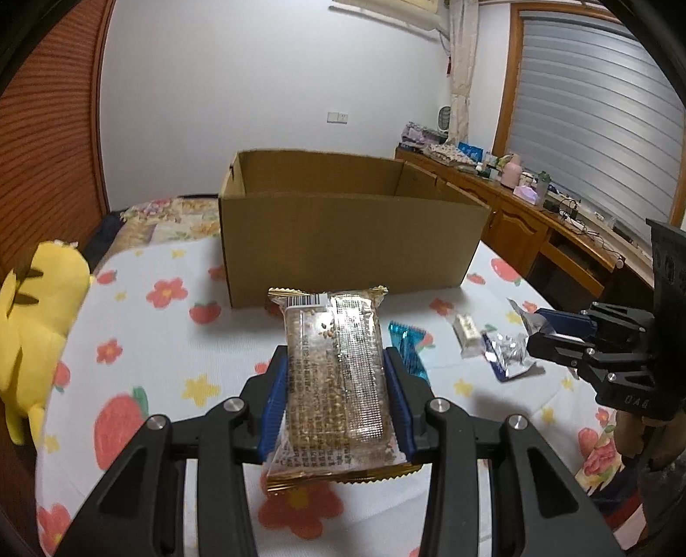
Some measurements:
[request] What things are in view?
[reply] Cardboard box, wrapped snacks, yellow plush toy, tablecloth, grippers, wooden desk, window blind.
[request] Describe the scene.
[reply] A black gripper holds a clear and gold snack packet over a table with a flower and strawberry print cloth. A cardboard box and a few small wrapped items sit on the table, and another gripper reaches in from the right. Behind are a wooden desk with clutter, a white wall and a window with a blind.
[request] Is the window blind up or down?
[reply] The window blind is down.
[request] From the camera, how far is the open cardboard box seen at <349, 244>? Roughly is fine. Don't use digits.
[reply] two hundred fifty-five millimetres
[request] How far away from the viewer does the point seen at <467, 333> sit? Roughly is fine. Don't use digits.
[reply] two hundred fifty-nine millimetres
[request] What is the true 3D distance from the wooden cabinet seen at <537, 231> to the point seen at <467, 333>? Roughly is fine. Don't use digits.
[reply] one thousand two hundred fifty-six millimetres
